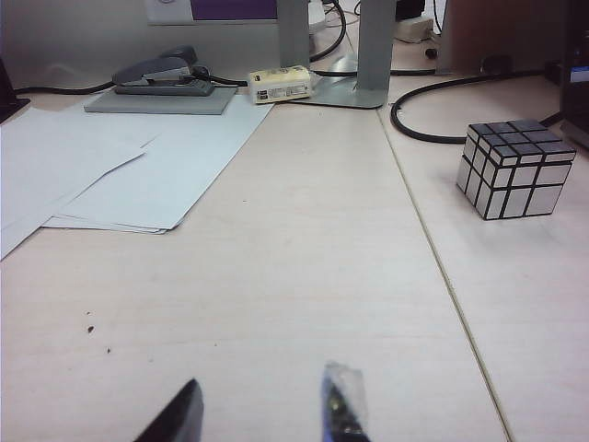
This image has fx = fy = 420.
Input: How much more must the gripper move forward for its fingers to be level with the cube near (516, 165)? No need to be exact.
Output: approx. 0.22 m
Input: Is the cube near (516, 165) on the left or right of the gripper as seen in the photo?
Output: right
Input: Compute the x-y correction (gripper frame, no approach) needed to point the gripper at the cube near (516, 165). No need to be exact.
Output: right by 0.16 m; down by 0.04 m
